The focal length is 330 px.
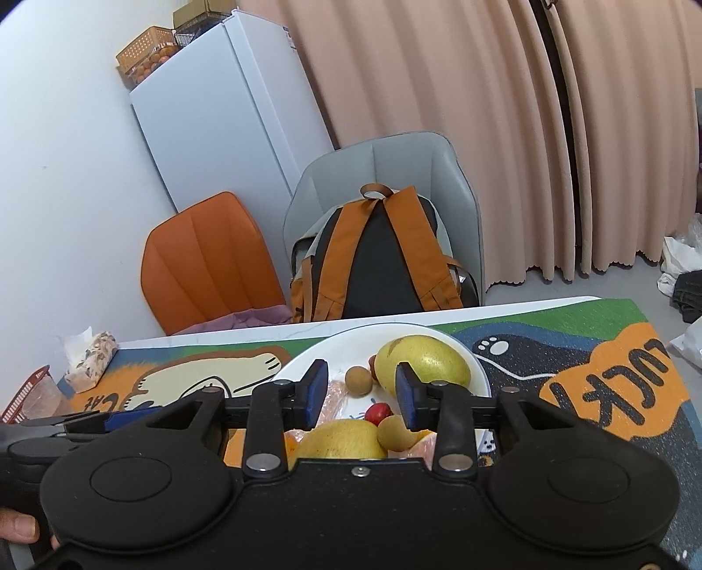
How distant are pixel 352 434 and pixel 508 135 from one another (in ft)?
4.234

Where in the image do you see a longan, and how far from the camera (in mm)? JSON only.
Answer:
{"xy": [359, 381], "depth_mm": 288}

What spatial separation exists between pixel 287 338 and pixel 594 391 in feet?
1.193

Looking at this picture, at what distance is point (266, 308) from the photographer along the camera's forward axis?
1.014 metres

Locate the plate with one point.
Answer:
(303, 364)

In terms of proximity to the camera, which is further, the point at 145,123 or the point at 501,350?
the point at 145,123

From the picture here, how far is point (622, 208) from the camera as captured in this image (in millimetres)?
1097

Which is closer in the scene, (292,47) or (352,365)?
(352,365)

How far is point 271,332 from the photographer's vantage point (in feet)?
1.480

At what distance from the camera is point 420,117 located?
1175 millimetres

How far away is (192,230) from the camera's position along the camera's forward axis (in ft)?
3.209

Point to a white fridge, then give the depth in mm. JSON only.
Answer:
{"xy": [219, 118], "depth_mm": 851}

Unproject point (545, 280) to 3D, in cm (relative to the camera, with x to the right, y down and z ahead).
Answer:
(89.8, -4.2, 141.6)

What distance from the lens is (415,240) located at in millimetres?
581

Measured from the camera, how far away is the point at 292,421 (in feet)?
0.306

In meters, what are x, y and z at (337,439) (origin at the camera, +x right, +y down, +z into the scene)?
(-0.015, 0.096, 0.194)

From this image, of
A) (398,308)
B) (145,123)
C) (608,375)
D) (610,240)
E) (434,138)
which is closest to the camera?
(608,375)

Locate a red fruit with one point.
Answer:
[378, 412]

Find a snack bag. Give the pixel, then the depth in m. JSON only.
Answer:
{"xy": [89, 361], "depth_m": 0.482}

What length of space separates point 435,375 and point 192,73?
109.1 cm

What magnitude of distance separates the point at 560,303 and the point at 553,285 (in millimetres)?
1279

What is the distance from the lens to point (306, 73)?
1.121 meters
